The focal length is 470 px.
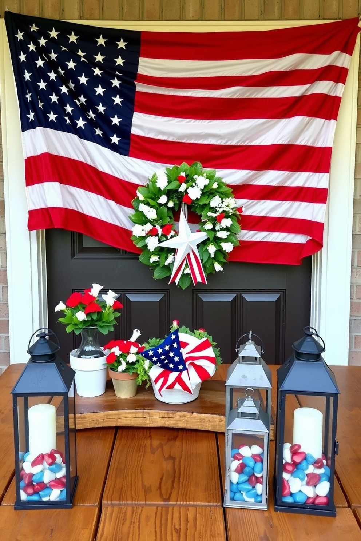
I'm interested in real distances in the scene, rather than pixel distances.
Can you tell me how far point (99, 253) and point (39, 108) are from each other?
0.84 meters

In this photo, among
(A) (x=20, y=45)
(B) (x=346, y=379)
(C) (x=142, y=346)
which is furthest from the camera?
(A) (x=20, y=45)

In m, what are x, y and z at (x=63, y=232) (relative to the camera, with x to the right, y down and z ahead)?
(-0.67, -0.22, 2.68)

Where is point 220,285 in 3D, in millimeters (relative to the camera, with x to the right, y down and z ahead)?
(232, 85, 2695)

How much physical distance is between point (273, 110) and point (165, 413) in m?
1.78

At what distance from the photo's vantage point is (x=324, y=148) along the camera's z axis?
2436mm

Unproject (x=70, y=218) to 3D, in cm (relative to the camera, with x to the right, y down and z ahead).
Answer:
(-58, -27, 247)

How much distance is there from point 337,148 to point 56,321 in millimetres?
1840

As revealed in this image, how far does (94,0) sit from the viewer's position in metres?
2.47

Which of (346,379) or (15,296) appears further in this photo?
(15,296)

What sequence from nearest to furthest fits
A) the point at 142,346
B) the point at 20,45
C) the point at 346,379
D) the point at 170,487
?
the point at 170,487, the point at 142,346, the point at 346,379, the point at 20,45

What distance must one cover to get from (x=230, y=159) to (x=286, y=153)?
29 centimetres

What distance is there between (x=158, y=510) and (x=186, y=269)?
1.60 metres

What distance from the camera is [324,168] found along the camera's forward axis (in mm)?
2436

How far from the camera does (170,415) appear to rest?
1.24 meters

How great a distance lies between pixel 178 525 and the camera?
88 centimetres

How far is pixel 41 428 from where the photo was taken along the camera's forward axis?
93cm

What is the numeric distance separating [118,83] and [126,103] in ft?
0.35

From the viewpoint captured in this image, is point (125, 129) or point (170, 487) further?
point (125, 129)

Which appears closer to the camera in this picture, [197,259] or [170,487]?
[170,487]

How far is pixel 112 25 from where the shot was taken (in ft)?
8.08

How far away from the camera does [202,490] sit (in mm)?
988

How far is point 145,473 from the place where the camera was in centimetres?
105
